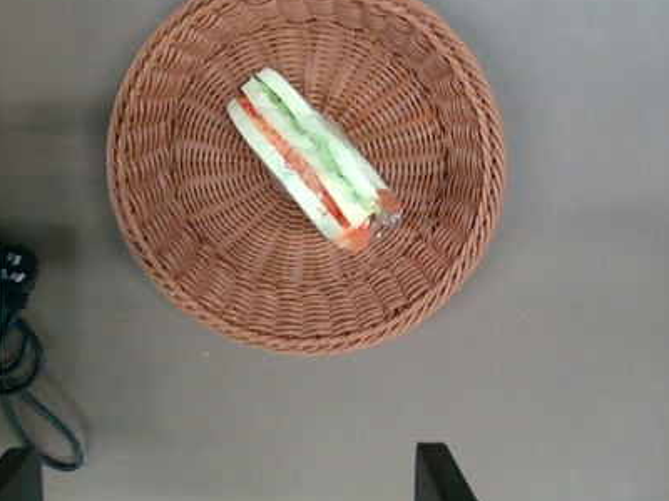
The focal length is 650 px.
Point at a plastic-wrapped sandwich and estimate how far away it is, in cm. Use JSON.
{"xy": [337, 187], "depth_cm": 41.5}
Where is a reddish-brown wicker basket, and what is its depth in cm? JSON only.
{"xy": [209, 222], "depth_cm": 53.8}
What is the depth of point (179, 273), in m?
0.516
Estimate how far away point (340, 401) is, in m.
0.594
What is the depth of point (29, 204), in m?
0.553
